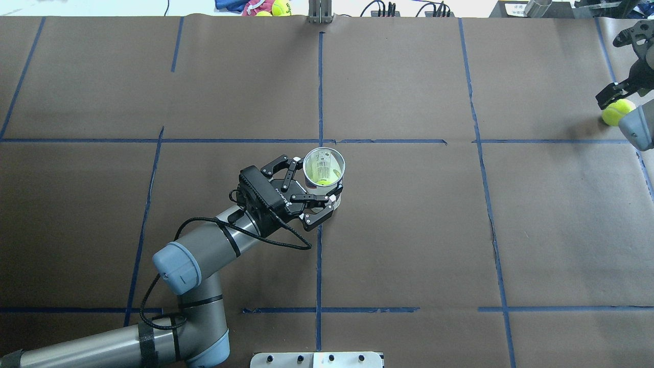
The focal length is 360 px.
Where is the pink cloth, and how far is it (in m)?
(252, 7), 1.158 m
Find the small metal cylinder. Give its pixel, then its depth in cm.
(536, 8), 107.5 cm
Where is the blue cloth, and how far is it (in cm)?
(237, 6), 117.6 cm
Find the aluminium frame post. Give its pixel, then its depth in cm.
(320, 11), 99.2 cm
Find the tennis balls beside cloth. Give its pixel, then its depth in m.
(279, 7), 1.113 m
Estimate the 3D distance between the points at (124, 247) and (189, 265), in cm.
37.6
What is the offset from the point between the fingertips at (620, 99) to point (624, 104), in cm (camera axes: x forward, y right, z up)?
-0.2, 0.8, -1.3
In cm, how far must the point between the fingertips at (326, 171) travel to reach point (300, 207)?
9.8
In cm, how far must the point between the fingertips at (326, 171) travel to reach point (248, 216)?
17.9
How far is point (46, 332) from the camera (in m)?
0.734
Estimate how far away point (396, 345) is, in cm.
73.5
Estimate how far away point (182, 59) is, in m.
0.974
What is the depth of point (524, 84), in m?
0.965
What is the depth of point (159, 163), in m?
0.867
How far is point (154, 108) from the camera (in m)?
0.928
